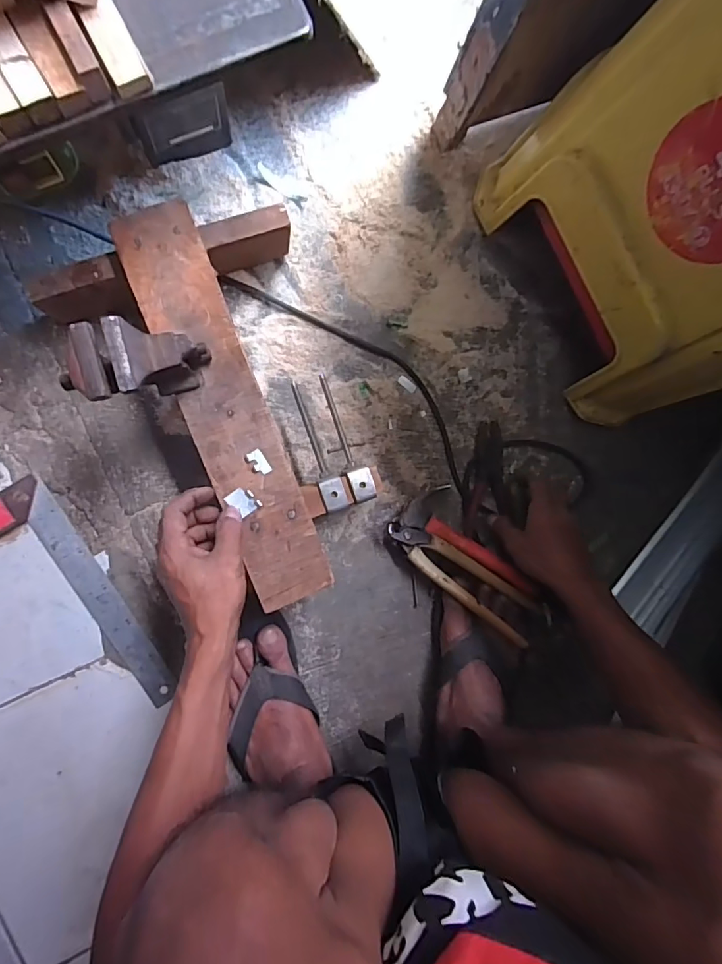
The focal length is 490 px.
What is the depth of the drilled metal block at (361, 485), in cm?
53.4
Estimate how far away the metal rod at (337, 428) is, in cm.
55.0
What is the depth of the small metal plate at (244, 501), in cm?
48.8
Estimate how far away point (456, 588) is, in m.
0.585
